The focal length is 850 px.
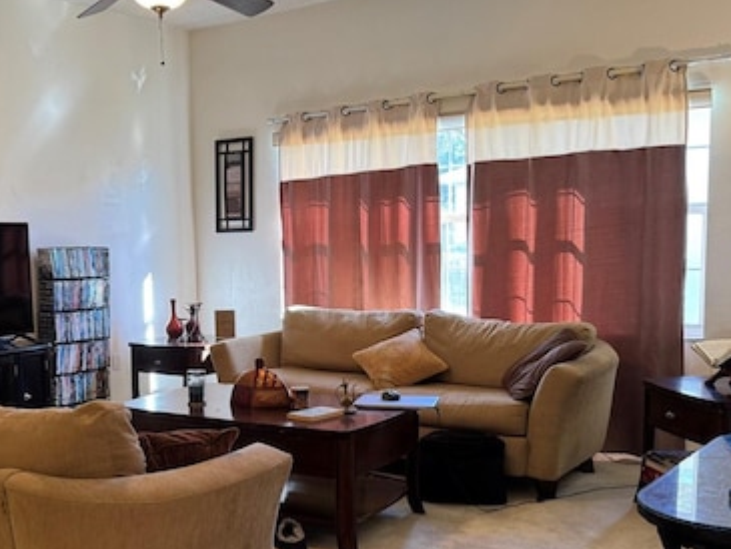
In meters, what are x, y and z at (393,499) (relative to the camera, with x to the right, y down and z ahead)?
(0.12, 1.01, 3.79)

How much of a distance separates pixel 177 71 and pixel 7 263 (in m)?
2.32

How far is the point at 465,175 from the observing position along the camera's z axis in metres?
5.50

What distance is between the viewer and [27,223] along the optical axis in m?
5.29

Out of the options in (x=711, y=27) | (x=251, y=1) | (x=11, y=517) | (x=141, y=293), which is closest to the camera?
(x=11, y=517)

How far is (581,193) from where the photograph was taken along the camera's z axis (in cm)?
510

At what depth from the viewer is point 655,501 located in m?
2.38

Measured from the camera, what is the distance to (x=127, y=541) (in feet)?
6.55

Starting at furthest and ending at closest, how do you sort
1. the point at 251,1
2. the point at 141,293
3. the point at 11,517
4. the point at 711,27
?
the point at 141,293, the point at 711,27, the point at 251,1, the point at 11,517

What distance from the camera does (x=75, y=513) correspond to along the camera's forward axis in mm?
1904

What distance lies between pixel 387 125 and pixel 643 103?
1.58 m

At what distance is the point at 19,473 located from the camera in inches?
77.1

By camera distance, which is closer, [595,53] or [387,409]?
[387,409]

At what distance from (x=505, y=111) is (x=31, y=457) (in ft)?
13.0

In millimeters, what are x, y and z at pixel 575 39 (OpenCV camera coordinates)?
(1199, -1353, 5211)

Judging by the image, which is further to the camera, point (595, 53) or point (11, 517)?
point (595, 53)

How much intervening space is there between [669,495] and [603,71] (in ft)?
10.4

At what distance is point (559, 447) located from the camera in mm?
4187

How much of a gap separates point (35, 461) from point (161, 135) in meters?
4.77

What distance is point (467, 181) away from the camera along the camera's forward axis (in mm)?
5483

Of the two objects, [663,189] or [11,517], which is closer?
[11,517]

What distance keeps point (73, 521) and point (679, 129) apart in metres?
4.00

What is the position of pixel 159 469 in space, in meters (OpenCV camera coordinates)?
(-0.59, 0.56, 2.36)
